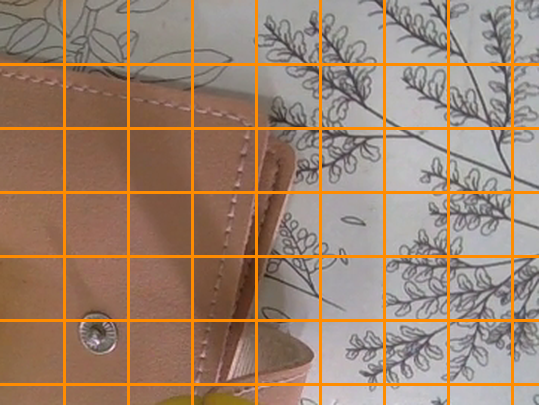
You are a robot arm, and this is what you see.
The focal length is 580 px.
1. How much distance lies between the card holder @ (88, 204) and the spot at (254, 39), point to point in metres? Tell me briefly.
Somewhere around 0.047 m.
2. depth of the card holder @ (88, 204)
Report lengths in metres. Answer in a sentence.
I'd say 0.114 m.
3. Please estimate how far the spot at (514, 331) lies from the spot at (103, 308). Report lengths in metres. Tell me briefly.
About 0.087 m.
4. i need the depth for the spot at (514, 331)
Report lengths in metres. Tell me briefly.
Somewhere near 0.131 m.
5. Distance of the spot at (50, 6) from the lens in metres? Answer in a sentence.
The spot at (50, 6) sits about 0.118 m away.
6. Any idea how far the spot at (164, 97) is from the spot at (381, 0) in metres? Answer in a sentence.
It's about 0.046 m.
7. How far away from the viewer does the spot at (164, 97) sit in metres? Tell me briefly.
Roughly 0.112 m.
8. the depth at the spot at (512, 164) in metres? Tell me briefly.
0.123 m from the camera.
